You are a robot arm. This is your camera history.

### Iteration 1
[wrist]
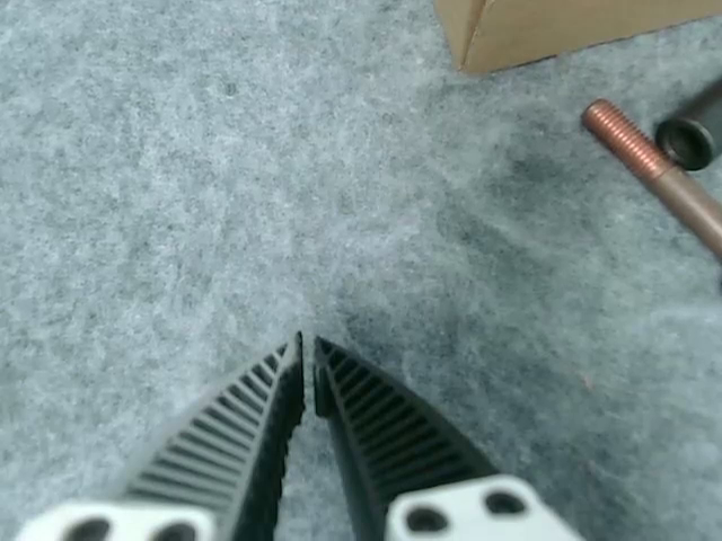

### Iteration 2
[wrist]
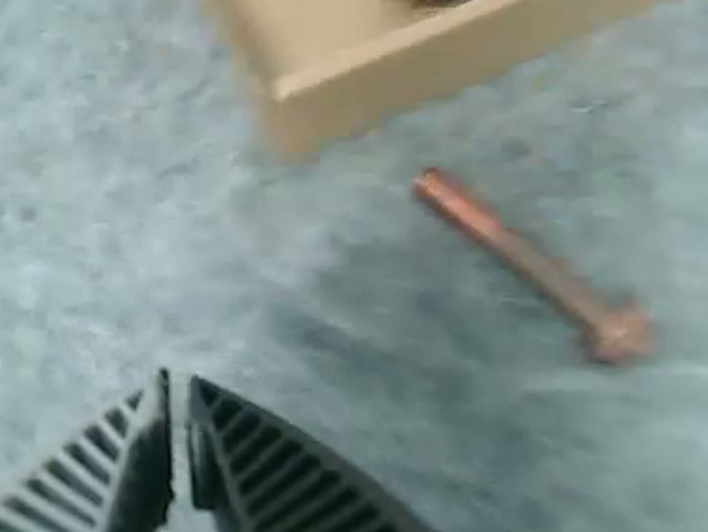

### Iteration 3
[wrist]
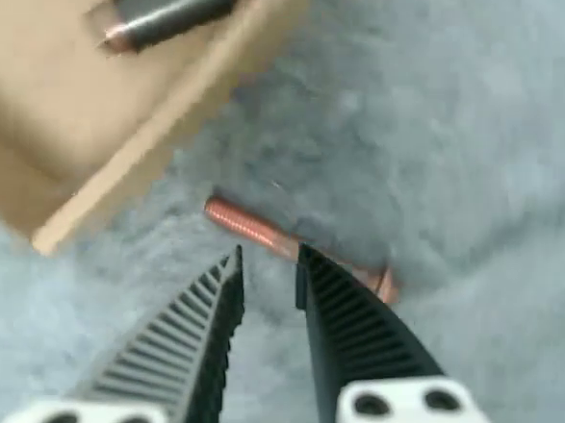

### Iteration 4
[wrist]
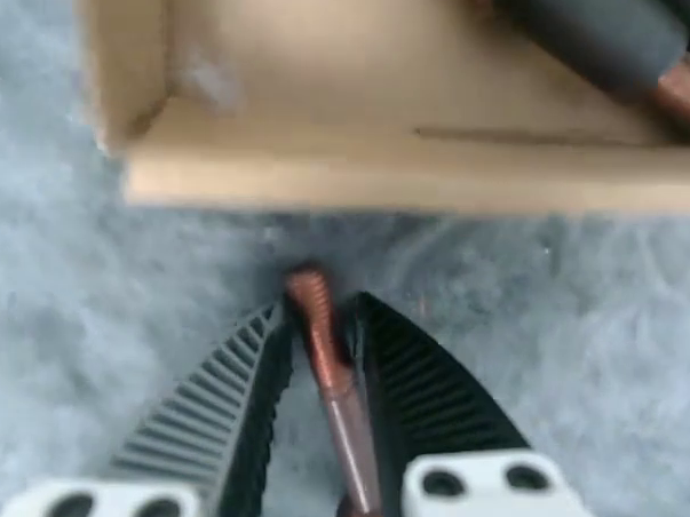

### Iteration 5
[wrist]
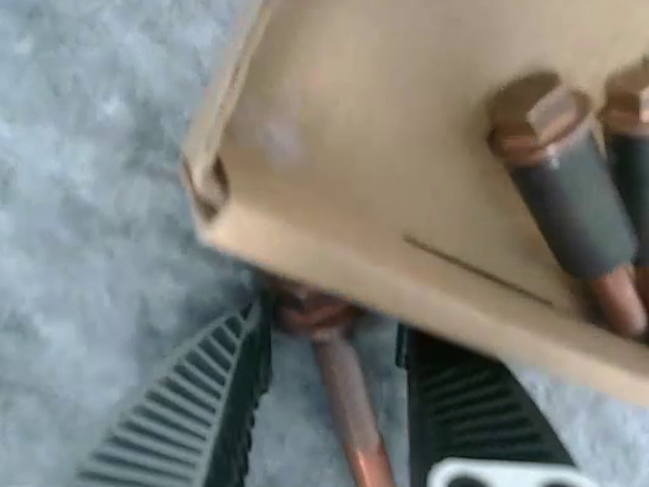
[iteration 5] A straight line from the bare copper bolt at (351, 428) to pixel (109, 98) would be 88 mm long.
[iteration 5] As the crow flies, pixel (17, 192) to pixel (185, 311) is 40 mm.
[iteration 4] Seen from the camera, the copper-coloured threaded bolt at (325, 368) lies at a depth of 114 mm.
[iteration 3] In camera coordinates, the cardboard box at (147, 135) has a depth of 124 mm.
